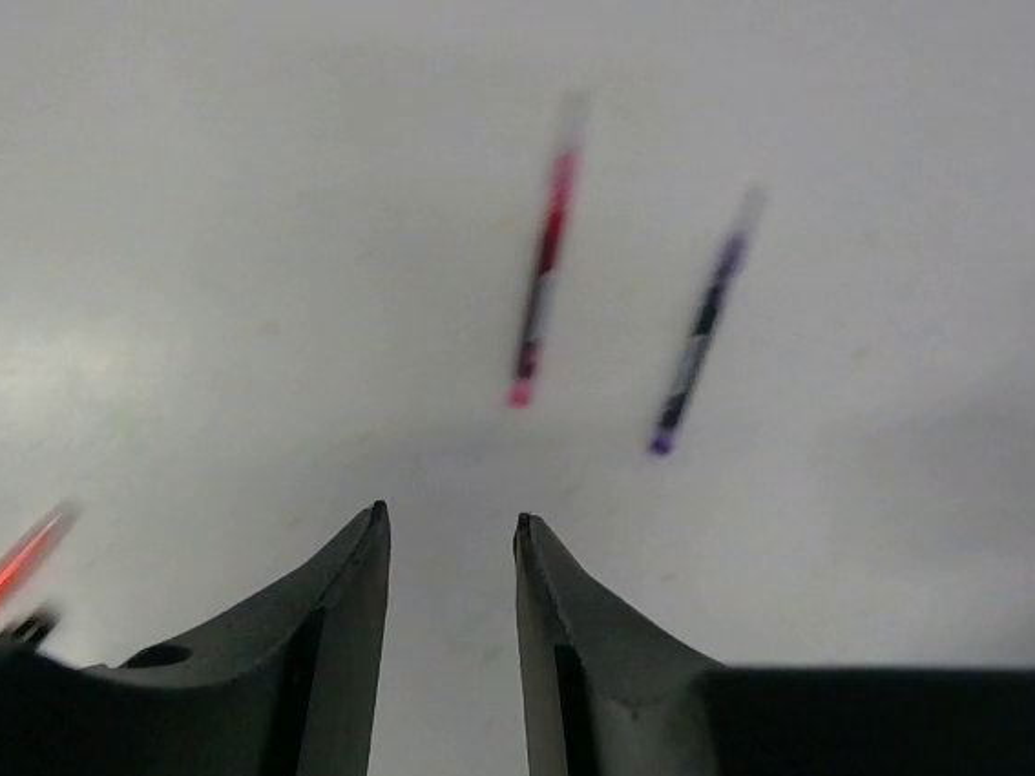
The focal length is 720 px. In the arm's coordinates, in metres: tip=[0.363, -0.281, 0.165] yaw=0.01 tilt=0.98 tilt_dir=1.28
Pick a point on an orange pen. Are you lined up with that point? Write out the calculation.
Orange pen: at (8, 574)
Going straight down, the gripper lands at: (323, 497)
Offset right in the picture ≈ -0.108 m
Offset up in the picture ≈ -0.026 m
Picture right, in the arm's axes = (cos(yaw), sin(yaw)) = (cos(0.01), sin(0.01)) = (1.000, 0.010)
Picture up, in the arm's axes = (-sin(yaw), cos(yaw)) = (-0.010, 1.000)
Move = offset right × picture right + offset up × picture up = -0.108 × (1.000, 0.010) + (-0.026) × (-0.010, 1.000) = (-0.108, -0.027) m
Target = tip + move = (0.363, -0.281) + (-0.108, -0.027) = (0.255, -0.308) m
Distance to move = √((-0.108)² + (-0.027)²) = 0.111 m
Lined up (within 0.02 m)? 0.111 ≥ 0.02, so no
